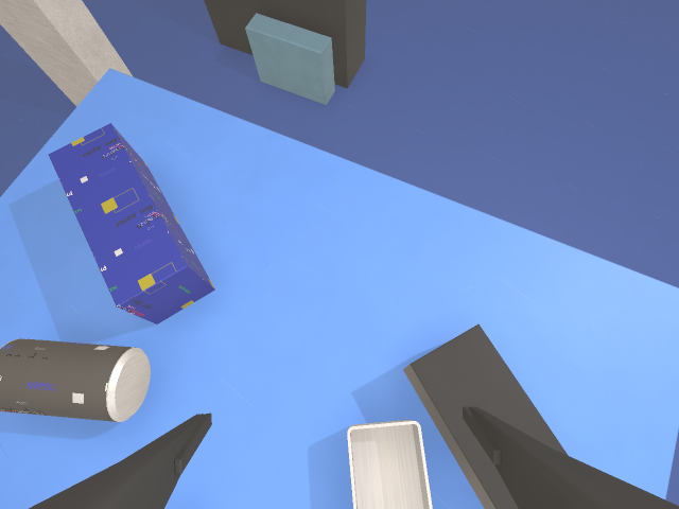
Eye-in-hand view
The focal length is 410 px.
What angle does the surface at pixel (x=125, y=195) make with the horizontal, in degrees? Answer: 0
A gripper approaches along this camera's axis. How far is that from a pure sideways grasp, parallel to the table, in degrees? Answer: 69
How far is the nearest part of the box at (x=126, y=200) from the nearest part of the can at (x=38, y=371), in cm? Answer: 2.9
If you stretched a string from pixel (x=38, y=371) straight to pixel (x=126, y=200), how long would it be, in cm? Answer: 16.8
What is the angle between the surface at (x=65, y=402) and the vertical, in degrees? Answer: 53
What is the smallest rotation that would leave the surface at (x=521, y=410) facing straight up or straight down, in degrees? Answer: 0
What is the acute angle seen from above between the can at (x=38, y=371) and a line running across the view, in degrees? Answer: 5
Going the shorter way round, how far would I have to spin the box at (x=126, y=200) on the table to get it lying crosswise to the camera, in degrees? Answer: 57
